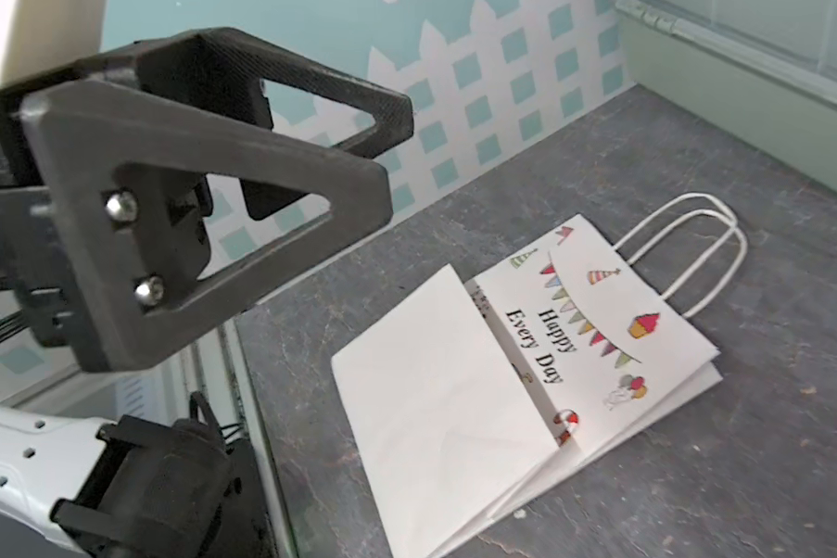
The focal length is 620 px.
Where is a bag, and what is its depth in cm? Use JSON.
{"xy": [512, 371], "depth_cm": 47.8}
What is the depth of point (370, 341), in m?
0.570
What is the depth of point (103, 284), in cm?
15.4
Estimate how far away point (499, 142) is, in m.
0.750
